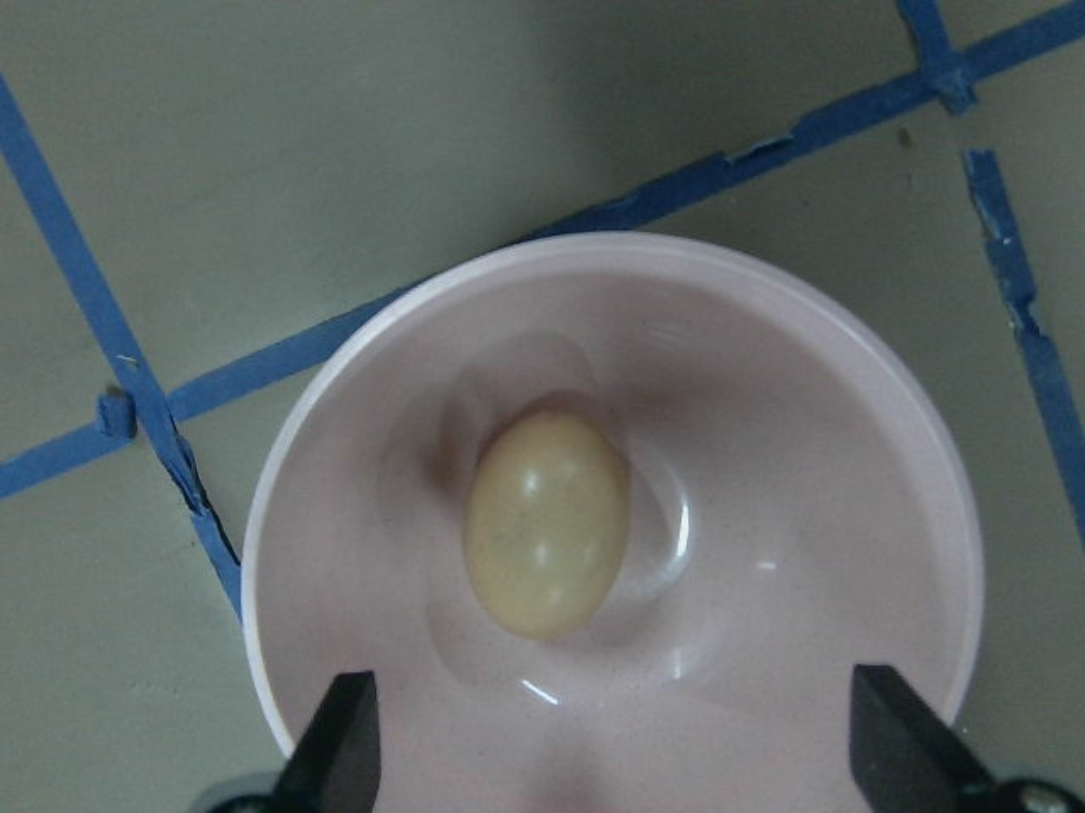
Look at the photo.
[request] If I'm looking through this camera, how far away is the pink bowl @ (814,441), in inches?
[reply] 7.8 inches
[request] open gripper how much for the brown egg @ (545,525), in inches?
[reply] 1.6 inches
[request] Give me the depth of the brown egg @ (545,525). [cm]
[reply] 19.2 centimetres
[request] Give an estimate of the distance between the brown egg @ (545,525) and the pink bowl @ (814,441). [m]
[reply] 0.072 metres
